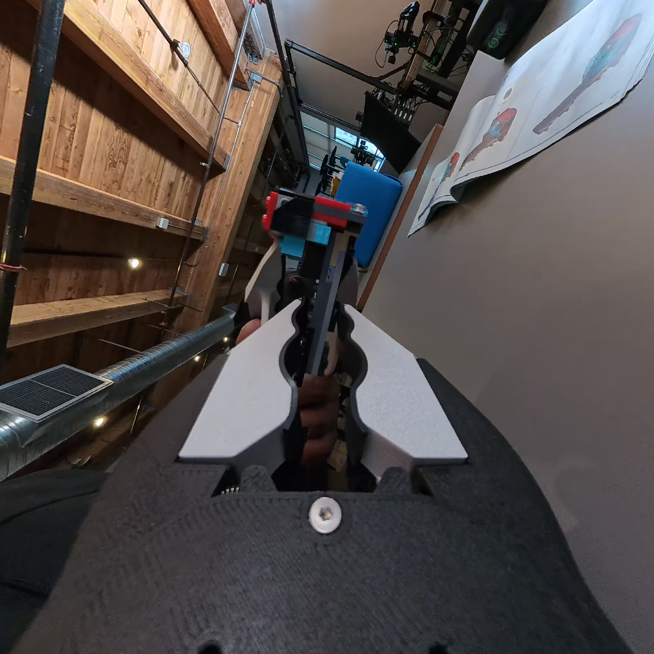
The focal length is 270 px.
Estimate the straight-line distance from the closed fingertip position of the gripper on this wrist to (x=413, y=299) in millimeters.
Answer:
236

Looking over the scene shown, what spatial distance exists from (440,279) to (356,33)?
439.2cm

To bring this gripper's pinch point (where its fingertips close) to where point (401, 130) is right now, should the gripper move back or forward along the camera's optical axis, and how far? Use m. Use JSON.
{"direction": "forward", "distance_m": 1.113}

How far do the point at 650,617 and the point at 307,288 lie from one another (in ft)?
0.868

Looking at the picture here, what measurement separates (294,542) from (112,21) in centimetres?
398.1

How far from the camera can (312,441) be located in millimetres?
214

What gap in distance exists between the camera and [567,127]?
18.6cm

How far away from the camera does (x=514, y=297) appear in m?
0.172

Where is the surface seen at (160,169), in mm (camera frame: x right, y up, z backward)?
(-2134, 2029, -3526)

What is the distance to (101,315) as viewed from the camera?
310.9 centimetres

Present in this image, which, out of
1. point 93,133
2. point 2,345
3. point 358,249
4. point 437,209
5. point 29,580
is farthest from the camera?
point 93,133

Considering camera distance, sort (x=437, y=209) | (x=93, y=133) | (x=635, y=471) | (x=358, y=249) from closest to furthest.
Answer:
(x=635, y=471) → (x=437, y=209) → (x=358, y=249) → (x=93, y=133)

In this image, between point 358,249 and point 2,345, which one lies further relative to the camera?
point 2,345

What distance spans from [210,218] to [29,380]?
3356 mm

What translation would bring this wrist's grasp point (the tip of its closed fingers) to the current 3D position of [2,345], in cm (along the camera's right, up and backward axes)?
(-230.9, -14.5, -180.3)

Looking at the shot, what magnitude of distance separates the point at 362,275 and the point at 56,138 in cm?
290.1

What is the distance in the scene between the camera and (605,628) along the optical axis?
42mm

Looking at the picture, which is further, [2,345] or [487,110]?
[2,345]

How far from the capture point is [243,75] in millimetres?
3888

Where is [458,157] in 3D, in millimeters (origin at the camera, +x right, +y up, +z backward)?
(163, 210, -341)

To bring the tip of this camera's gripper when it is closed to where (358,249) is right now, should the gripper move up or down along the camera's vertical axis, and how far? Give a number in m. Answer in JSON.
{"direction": "up", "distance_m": 0.351}

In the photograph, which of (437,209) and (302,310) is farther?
(437,209)

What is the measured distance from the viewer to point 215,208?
460.5 cm

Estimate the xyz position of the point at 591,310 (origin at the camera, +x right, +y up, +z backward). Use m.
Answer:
(0.117, 0.007, -0.121)

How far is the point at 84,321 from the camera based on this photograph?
2.914 meters

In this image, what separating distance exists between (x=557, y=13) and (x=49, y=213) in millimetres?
3552

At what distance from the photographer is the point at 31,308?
253.7 centimetres
